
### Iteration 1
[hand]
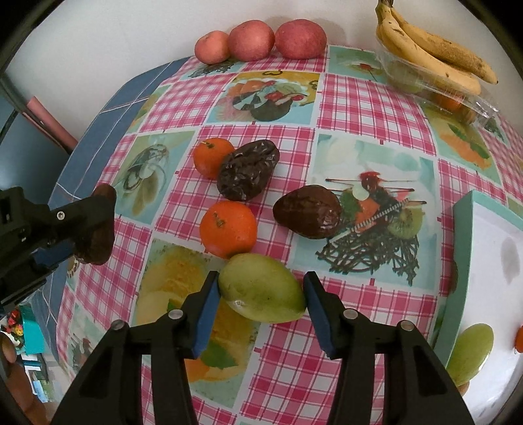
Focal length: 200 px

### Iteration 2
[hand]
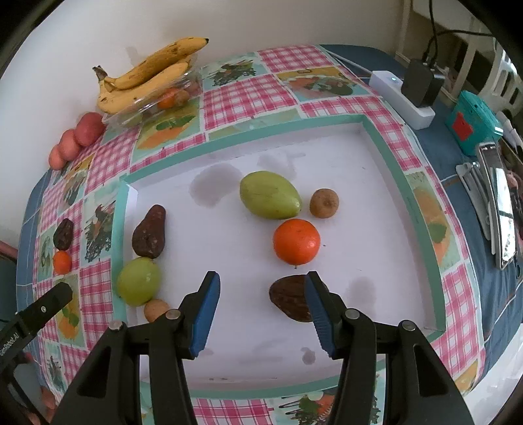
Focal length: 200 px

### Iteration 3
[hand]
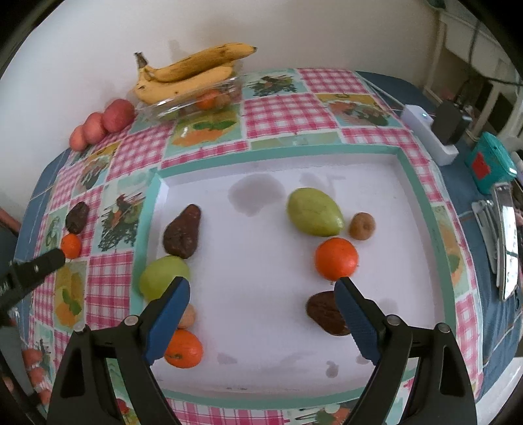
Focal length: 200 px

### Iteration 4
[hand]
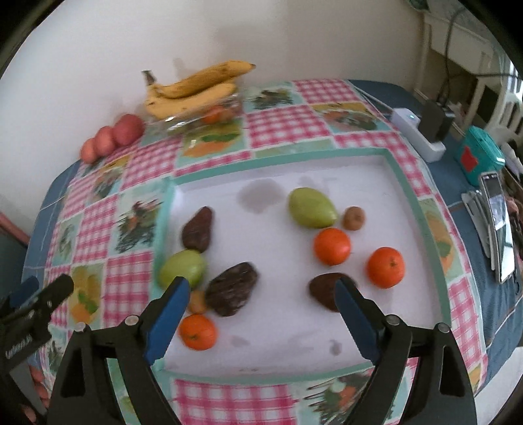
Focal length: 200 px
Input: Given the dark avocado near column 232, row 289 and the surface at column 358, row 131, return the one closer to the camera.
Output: The dark avocado near column 232, row 289.
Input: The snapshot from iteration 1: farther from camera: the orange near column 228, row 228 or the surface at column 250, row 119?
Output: The surface at column 250, row 119.
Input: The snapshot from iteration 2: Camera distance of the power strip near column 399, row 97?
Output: About 18.9 cm.
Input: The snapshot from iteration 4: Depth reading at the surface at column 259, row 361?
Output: About 15.7 cm.
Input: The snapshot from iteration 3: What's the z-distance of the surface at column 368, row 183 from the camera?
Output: About 19.8 cm.
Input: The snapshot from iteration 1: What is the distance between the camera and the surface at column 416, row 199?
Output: About 12.7 cm.
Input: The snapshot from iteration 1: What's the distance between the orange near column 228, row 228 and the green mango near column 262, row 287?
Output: About 4.2 cm.
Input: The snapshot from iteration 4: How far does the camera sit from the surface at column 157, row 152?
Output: About 32.4 cm.
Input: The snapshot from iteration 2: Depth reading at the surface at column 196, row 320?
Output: About 7.2 cm.
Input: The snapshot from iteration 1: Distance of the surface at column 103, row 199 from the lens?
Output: About 9.5 cm.
